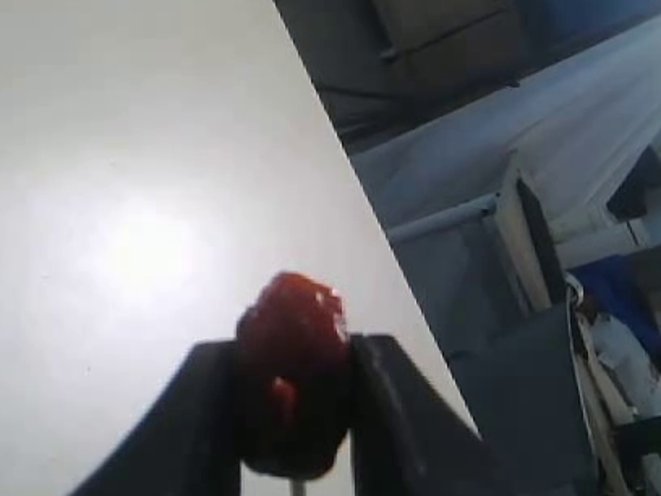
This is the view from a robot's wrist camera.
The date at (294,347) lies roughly 0.5 inches from the fingertips.
